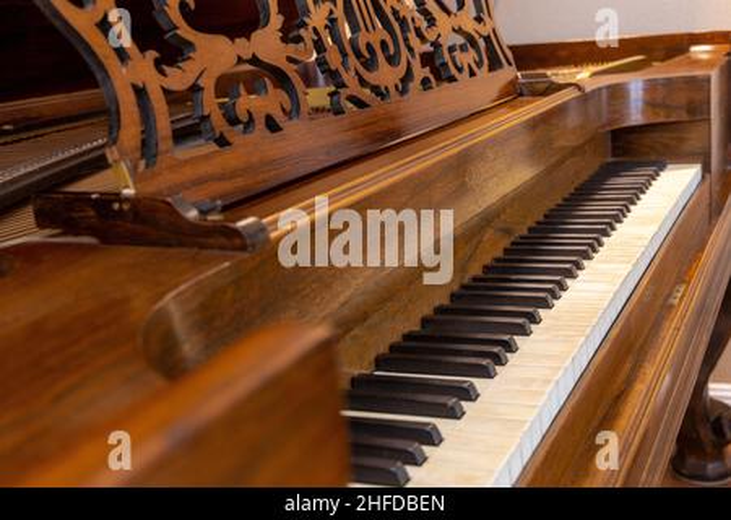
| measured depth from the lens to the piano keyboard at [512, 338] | 1578 millimeters. |
